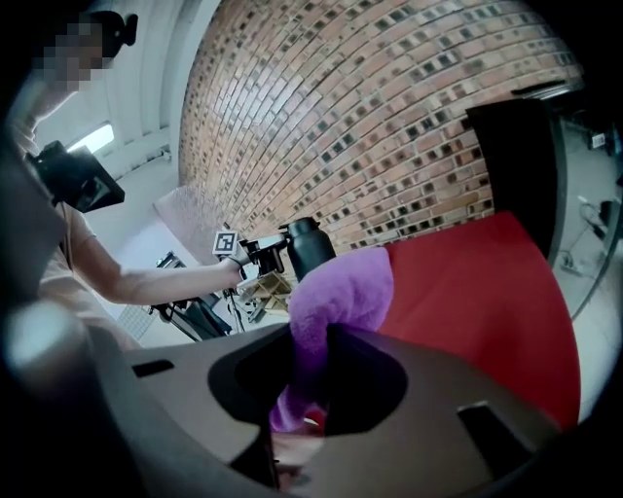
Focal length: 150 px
Question: Which is the closer of the two, the point at <426, 129> or the fluffy purple cloth located at <341, 292>? Tell me briefly.
Answer: the fluffy purple cloth located at <341, 292>

Question: How far away does the point at <437, 247> sit from the point where this was shot? No need to be exact. Tell me briefly.
Answer: The depth is 14 inches.

Question: Give the depth of the point at <212, 232> relative to the camera. No need to be exact. Tell me briefly.
Answer: Roughly 83 inches from the viewpoint.

Question: Note to self: check how much farther the point at <193, 199> is from the camera than the point at <363, 170>. No need to be exact. Tell me briefly.
Answer: By about 44 inches.

Question: Of the point at <392, 121> and the point at <238, 181>, which lies nearer to the camera? Tell me briefly.
Answer: Pretty sure it's the point at <392, 121>.

Question: What's the as-the-crow-flies distance from the point at <193, 199> to the fluffy purple cloth located at <341, 292>? No need to be exact. Tell me briefly.
Answer: roughly 97 inches

